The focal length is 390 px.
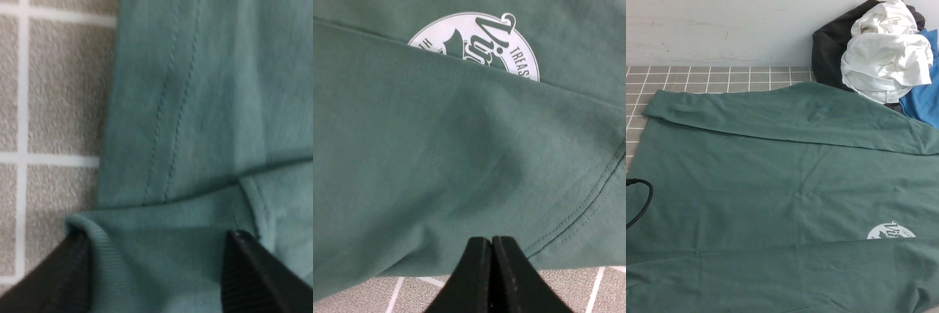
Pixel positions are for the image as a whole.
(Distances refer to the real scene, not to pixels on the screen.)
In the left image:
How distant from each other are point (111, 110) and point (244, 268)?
0.055 metres

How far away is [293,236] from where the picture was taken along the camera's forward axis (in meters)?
0.121

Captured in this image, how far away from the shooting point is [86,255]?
4.10 inches

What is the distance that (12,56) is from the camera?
0.107 meters

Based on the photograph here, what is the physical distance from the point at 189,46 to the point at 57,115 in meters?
0.042

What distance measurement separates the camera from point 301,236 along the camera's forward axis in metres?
0.122

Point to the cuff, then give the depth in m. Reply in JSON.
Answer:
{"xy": [114, 265], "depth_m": 0.113}

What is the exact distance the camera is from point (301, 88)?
0.115 m

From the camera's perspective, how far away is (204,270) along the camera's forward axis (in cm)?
11.7

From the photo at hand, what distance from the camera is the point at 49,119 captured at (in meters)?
0.112

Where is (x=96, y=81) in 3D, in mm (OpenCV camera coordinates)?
(-17, -21, 111)

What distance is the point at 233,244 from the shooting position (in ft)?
0.348

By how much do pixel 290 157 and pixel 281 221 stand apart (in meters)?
0.020

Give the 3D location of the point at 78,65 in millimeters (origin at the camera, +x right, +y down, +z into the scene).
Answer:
(-22, -25, 110)

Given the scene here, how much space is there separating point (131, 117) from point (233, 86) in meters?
0.030
